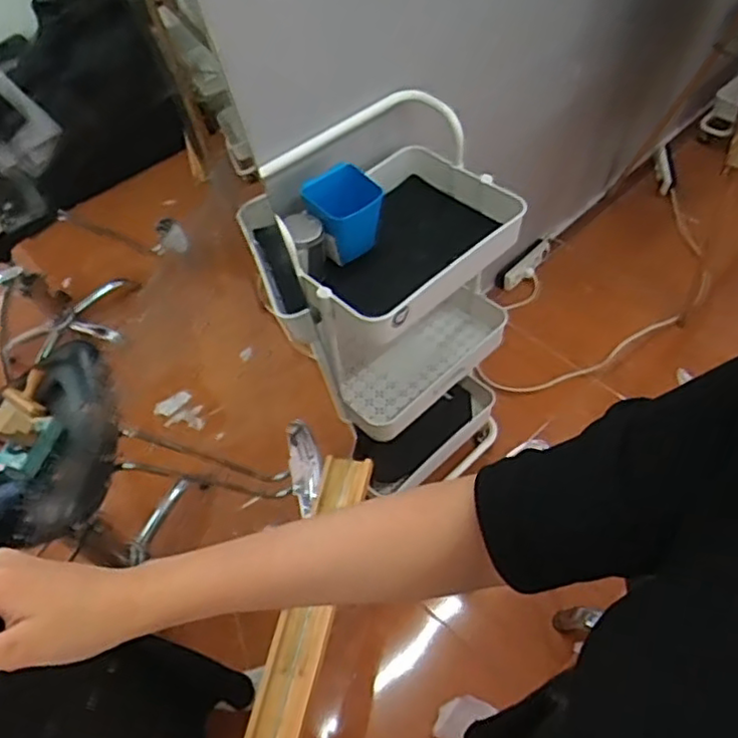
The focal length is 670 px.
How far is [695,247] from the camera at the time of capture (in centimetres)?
238.4

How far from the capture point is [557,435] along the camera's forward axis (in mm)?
1835

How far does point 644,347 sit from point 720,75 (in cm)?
105.5

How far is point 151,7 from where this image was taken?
212.7 cm

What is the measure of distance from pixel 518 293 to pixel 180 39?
4.552 feet

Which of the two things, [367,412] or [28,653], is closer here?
[28,653]

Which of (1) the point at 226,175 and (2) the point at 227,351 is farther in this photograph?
(1) the point at 226,175

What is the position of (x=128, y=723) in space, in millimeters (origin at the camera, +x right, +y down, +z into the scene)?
(-492, 724, 1370)

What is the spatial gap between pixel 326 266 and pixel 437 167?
1.020ft

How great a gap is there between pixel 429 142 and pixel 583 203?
4.777ft

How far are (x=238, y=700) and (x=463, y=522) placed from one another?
1210 mm

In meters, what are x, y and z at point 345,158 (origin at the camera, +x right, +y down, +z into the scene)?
(-0.042, -0.387, 1.238)

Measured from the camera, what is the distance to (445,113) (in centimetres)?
123.1

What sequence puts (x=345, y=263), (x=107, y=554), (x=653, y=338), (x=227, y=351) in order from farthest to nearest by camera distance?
(x=227, y=351) → (x=653, y=338) → (x=107, y=554) → (x=345, y=263)

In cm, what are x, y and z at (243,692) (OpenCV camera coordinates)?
(-27.2, 70.1, 145.1)

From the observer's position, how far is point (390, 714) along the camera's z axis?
142.4 cm

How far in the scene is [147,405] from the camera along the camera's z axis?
7.905 feet

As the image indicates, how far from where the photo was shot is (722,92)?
7.615 ft

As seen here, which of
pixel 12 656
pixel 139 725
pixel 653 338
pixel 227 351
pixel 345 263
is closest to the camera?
pixel 12 656

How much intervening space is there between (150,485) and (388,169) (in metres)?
1.32

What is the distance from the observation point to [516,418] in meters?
1.86

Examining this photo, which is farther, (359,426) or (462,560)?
(359,426)

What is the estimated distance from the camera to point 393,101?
1206 millimetres
